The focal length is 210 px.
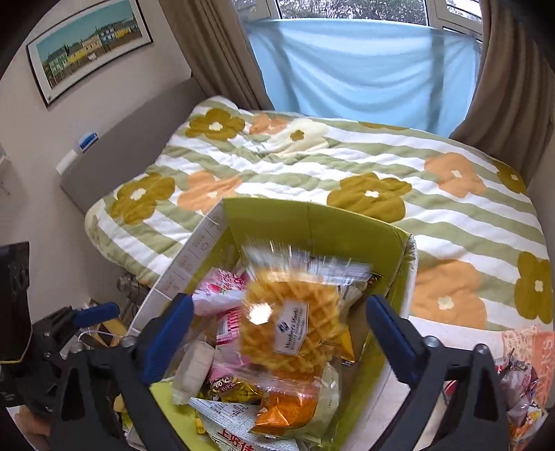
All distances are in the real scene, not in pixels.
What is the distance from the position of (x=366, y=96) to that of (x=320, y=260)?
1172 mm

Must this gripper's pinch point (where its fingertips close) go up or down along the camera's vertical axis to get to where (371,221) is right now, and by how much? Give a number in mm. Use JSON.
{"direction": "up", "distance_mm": 53}

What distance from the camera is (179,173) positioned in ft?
2.574

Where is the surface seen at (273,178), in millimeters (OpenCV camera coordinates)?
(-17, -220, 770)

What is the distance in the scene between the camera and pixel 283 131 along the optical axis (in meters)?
0.901

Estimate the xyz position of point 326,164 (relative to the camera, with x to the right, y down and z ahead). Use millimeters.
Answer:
(179, -271, 750)

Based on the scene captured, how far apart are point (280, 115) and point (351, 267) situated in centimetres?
109.3

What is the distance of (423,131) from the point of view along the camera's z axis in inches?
28.24

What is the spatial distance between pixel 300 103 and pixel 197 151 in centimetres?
77.7

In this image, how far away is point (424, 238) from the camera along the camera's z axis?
475mm

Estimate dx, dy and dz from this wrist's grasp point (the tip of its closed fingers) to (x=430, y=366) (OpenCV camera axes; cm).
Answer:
(5.5, 1.1, -7.7)

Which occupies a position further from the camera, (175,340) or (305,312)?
(305,312)

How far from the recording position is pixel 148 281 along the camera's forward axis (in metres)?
0.617

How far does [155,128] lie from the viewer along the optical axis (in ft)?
3.037

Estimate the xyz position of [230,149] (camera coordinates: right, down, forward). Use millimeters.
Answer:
(-215, -400, 888)

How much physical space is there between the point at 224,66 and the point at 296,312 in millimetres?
1373

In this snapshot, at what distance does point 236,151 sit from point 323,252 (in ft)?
2.535

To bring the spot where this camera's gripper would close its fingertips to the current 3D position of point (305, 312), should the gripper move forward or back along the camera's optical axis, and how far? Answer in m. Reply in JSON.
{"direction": "forward", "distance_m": 0.045}

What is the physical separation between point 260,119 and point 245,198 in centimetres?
95.6

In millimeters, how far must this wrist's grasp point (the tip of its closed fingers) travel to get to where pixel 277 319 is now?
55

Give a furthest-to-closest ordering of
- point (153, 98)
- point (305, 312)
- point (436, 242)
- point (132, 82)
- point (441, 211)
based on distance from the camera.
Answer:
point (153, 98) → point (132, 82) → point (441, 211) → point (436, 242) → point (305, 312)

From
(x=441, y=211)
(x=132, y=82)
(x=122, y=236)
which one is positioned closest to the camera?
(x=441, y=211)

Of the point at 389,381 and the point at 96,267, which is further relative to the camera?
the point at 96,267

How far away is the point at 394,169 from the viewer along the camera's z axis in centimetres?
65.8

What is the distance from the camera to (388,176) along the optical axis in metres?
0.649

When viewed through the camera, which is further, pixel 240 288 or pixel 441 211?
pixel 441 211

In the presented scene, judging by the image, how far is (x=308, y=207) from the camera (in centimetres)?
24.0
